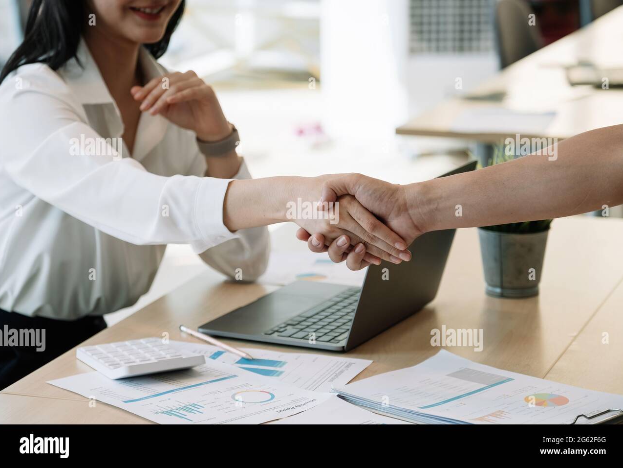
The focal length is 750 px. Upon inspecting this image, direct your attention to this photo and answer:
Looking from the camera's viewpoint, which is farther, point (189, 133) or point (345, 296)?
point (189, 133)

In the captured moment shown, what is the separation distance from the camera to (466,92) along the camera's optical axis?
282 cm

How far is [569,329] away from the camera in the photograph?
46.5 inches

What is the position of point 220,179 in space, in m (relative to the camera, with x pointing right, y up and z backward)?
(-0.14, 0.09, -1.18)

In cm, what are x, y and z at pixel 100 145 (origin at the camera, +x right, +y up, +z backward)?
(-35, 15, -125)

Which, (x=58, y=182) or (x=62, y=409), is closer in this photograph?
(x=62, y=409)

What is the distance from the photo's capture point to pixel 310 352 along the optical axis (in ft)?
3.66

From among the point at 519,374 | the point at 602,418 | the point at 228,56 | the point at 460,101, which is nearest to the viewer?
the point at 602,418

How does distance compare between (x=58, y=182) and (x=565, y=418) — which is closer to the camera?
(x=565, y=418)

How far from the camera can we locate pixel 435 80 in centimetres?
534

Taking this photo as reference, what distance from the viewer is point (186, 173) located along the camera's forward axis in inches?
66.4

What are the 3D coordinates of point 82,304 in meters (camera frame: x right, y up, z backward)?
(-0.45, -0.14, -1.45)

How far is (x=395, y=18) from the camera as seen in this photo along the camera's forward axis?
16.8 feet

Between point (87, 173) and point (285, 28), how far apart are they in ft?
25.4

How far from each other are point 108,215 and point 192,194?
0.15 metres

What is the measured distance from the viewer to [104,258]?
4.72 ft

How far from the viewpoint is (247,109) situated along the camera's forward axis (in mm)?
7067

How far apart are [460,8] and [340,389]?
4.90m

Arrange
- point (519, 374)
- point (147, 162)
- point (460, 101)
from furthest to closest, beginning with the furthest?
point (460, 101), point (147, 162), point (519, 374)

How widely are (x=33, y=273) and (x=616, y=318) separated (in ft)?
3.40

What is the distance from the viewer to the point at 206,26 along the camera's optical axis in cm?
863

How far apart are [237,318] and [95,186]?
1.03 ft
